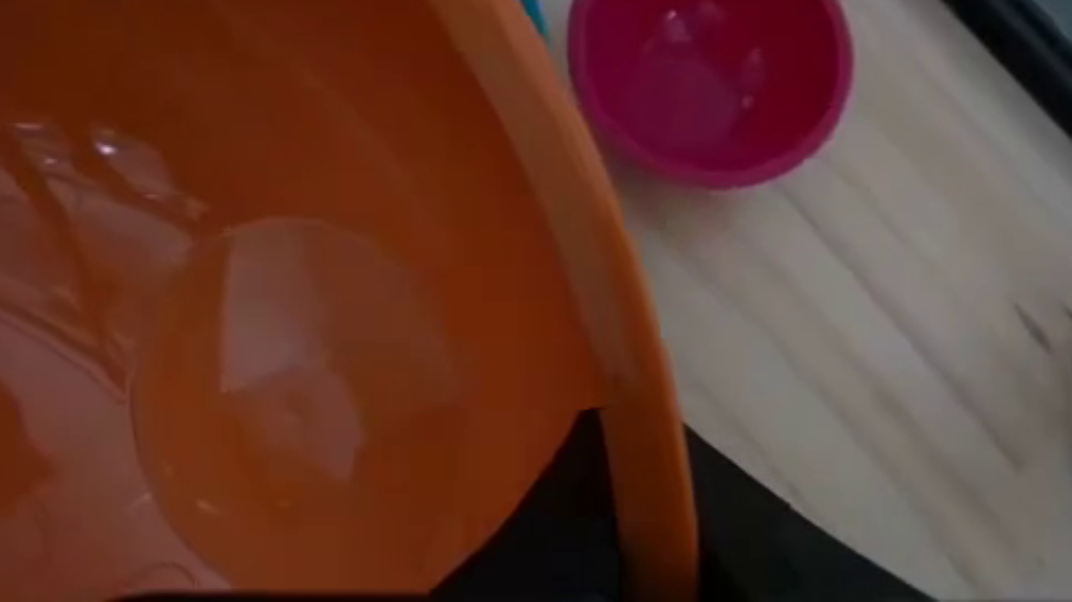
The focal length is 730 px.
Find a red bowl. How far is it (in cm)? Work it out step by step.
Location: (710, 39)
Edges: (569, 52), (851, 52)
Apparent size = 851 - 569 = 282 px
Real size ≈ 11.5 cm
Depth = focal length * real size / apparent size = 730 * 11.5 / 282 = 29.8 cm
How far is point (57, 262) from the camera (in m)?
0.148
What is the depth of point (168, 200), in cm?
14.8
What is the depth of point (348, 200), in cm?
14.2
